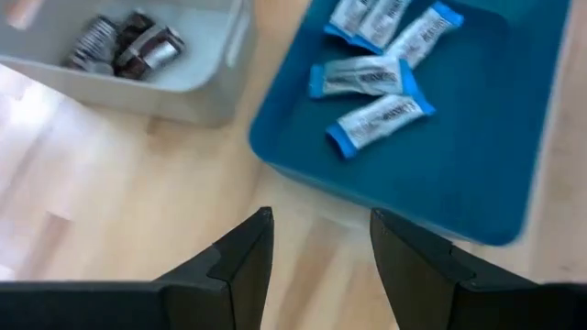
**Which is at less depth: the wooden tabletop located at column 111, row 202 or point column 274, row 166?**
point column 274, row 166

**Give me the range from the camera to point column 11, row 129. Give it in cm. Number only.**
28.3

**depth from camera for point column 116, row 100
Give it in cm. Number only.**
24.8

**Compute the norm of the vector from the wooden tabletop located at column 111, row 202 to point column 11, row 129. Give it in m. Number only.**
0.131

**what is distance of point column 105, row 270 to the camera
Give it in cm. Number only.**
24.7

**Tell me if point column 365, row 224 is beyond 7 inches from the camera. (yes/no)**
yes

